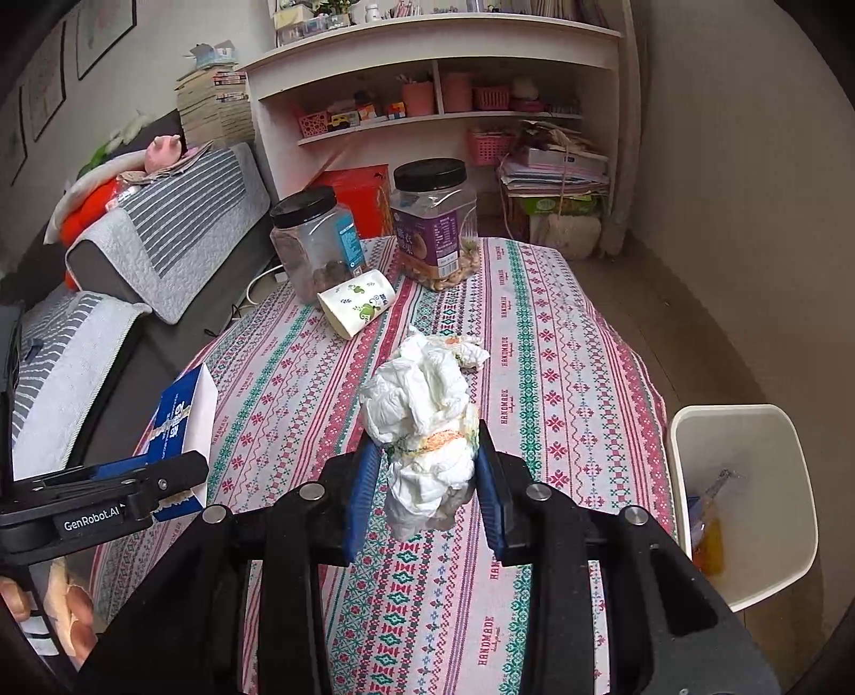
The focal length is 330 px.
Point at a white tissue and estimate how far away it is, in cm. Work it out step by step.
Location: (417, 409)
Edge pixels: (365, 428), (477, 442)
Size in pixels = sqrt((477 - 365)^2 + (442 - 428)^2) = 113 px
True size ≈ 3.6 cm
Depth = focal length * true size / size in pixels = 330 * 3.6 / 113 = 10.5 cm
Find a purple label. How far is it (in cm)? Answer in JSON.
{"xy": [428, 240], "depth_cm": 39.7}
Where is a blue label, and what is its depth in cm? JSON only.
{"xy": [346, 228], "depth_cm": 41.5}
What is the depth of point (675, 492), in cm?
21.0
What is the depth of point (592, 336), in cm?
35.4
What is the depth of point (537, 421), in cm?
28.8
